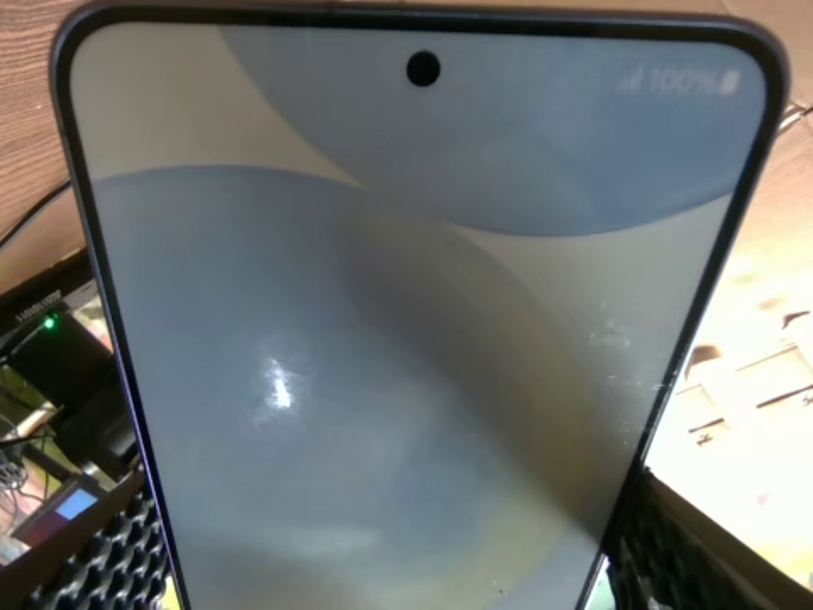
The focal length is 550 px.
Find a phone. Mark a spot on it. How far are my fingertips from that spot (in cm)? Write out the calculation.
Where the fingertips would meet: pixel (368, 501), depth ≈ 9.5 cm
Phone: pixel (415, 195), depth ≈ 6.4 cm
Forward = object depth − fingertip depth = 6.4 − 9.5 = -3.1 cm
Right of the fingertips ≈ 0.6 cm
Down from the fingertips ≈ -4.6 cm
Distance = √(forward² + right² + down²) = √((-3.1)² + 0.6² + (-4.6)²) = 5.6 cm
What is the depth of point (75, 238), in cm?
45.3
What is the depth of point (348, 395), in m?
0.077
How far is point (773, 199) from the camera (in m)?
0.748
